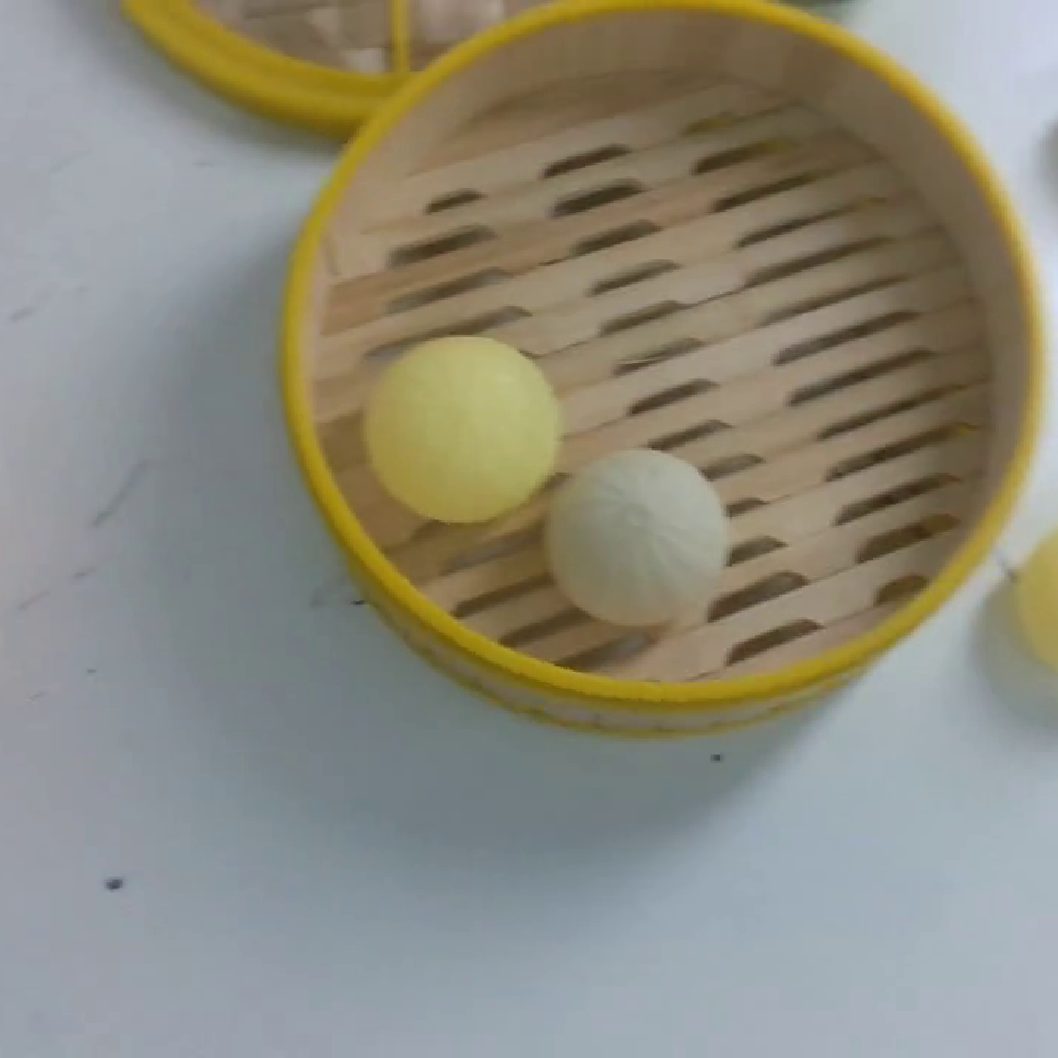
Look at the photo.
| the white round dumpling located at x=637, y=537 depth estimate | 364 mm |
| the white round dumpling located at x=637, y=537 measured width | 52 mm |
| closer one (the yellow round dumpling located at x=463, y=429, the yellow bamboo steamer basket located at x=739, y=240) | the yellow round dumpling |
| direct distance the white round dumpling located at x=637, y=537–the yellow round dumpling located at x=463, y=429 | 57 mm |
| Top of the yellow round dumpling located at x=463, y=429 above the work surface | 62 mm |
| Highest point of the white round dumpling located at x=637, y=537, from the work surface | 65 mm |
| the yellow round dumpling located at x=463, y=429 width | 56 mm |
